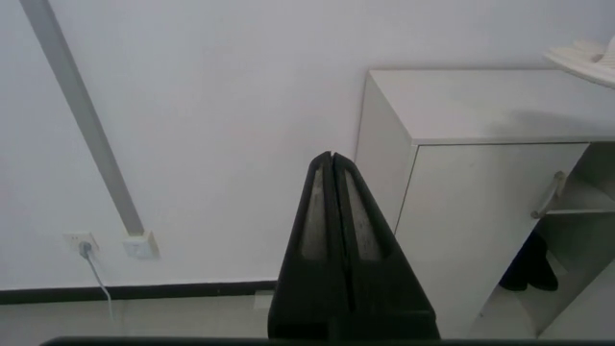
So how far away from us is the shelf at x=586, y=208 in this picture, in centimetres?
64.3 cm
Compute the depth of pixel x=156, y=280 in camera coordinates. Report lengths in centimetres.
102.6 cm
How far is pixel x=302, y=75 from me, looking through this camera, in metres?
0.647 m
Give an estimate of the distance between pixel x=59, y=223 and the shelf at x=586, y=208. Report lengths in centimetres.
126.7 cm
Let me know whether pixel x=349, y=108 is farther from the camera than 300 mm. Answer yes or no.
Yes
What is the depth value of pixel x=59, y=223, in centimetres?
85.6 cm
